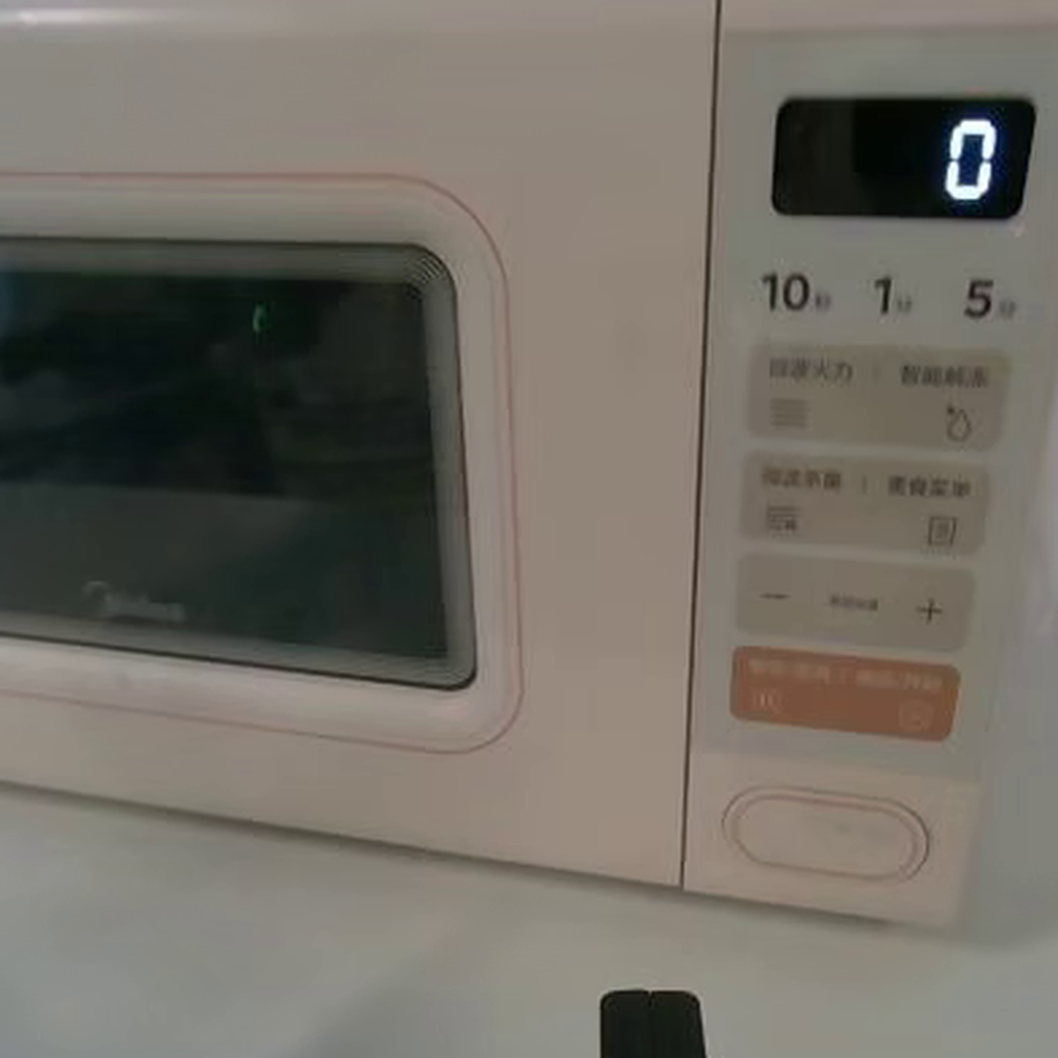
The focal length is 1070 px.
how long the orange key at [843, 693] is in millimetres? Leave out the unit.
57
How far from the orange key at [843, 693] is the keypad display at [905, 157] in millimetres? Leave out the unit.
128
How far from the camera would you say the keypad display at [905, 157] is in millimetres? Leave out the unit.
220
